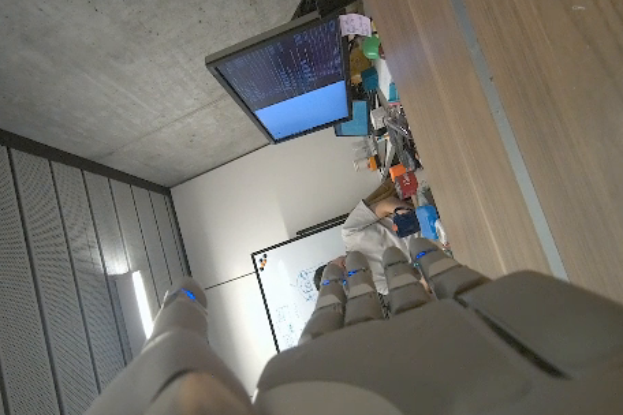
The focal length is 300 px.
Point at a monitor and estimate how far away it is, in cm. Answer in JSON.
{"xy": [282, 71], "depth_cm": 89.1}
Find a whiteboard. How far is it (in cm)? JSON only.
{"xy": [287, 262], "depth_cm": 208.4}
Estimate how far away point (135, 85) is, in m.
1.44
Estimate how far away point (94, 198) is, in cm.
185.5
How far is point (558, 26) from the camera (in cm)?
17.9
